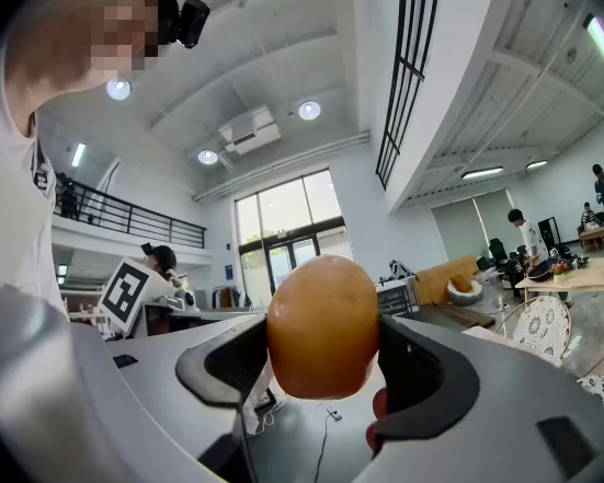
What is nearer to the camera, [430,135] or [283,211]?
[430,135]

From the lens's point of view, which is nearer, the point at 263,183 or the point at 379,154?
the point at 379,154

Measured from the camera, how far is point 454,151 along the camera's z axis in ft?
5.87

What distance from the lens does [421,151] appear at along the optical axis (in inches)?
62.81

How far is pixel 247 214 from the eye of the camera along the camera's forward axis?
17.571 feet

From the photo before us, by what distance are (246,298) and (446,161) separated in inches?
210.30

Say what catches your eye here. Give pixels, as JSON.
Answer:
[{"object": "food", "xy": [323, 325]}]

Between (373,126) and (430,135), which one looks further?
(373,126)

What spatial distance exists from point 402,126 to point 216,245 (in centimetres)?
576.8

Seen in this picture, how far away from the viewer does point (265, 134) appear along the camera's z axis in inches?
152.54

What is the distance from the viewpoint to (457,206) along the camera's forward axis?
3.34m

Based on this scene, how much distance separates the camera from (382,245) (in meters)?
3.78

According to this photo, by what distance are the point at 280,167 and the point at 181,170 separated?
11.152 ft

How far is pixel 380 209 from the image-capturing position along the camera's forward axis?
391.2cm

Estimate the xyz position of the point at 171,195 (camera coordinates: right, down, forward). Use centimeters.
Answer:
(-409.6, -139.5, 443.3)

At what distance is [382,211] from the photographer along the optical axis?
389.9cm

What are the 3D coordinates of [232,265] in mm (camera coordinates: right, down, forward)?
(-2094, 730, 4865)

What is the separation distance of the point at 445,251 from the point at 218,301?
6145 millimetres
